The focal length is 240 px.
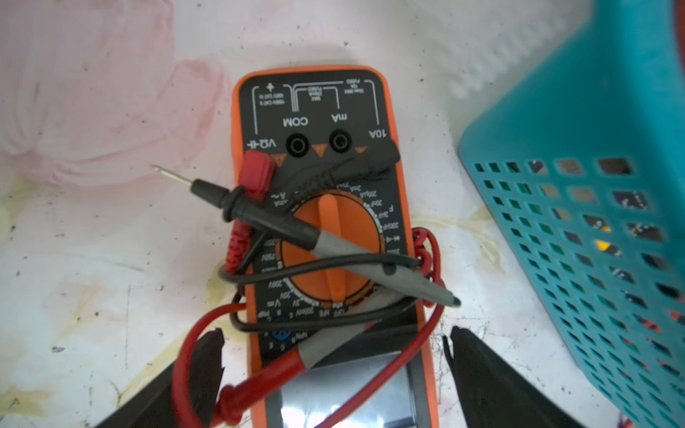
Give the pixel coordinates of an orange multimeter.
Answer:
[321,229]

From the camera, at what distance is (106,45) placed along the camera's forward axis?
12.2 cm

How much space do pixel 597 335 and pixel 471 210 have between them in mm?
83

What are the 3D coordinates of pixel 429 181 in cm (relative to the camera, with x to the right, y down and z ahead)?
(5.8, -1.6, 15.2)

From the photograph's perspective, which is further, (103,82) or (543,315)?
(543,315)

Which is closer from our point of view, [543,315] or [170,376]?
[170,376]

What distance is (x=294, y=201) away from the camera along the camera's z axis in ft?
0.32

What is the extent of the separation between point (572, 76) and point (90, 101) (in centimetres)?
19.8

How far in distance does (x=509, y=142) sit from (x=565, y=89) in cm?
3.3

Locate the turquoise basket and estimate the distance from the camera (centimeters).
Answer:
(593, 186), 7.7 centimeters

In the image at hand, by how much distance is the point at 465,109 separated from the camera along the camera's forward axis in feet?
0.51

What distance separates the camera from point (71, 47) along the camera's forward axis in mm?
119

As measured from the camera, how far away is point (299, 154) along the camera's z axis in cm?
10.5

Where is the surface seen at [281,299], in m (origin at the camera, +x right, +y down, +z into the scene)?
(-0.023, 0.035, 0.098)

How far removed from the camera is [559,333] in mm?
169

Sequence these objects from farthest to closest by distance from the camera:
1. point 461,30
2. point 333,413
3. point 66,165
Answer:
point 461,30 → point 66,165 → point 333,413

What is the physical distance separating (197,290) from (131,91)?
0.10 metres

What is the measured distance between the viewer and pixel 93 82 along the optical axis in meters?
0.12

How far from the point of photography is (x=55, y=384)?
0.12 m
